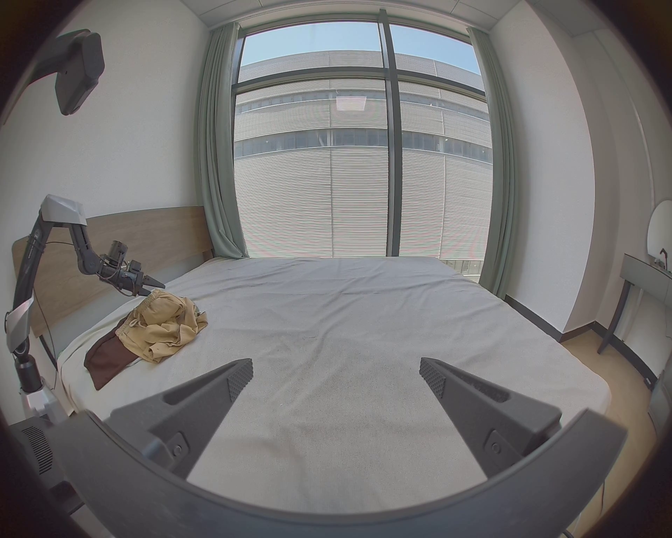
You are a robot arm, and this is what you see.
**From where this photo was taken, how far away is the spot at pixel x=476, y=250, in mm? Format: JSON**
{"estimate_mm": 1423}

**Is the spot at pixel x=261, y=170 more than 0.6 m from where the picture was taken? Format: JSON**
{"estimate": true}

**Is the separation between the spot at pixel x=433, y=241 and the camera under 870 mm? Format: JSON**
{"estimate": false}

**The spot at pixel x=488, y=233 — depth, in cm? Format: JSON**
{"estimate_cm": 127.4}

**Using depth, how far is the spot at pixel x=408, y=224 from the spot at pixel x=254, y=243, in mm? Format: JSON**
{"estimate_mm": 1339}

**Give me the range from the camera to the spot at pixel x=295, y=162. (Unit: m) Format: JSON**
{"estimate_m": 1.368}

